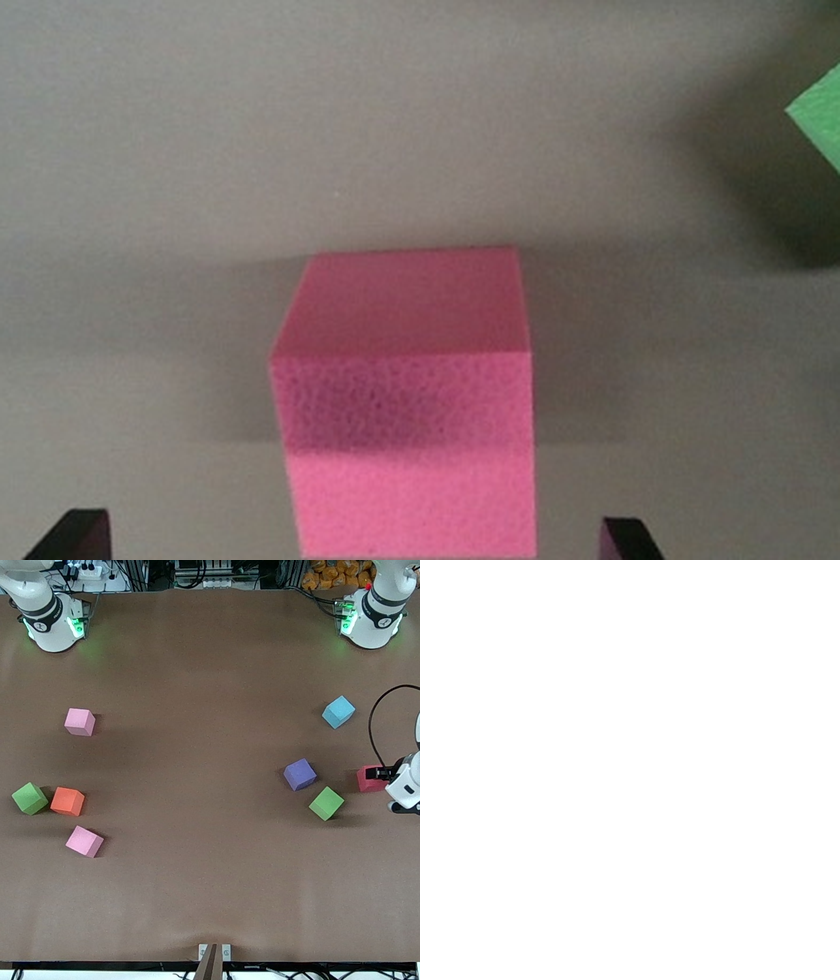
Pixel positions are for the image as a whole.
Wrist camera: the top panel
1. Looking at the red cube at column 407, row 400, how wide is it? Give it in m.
Approximately 0.060 meters.
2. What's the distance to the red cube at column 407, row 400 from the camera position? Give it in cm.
It's roughly 19.1 centimeters from the lens.
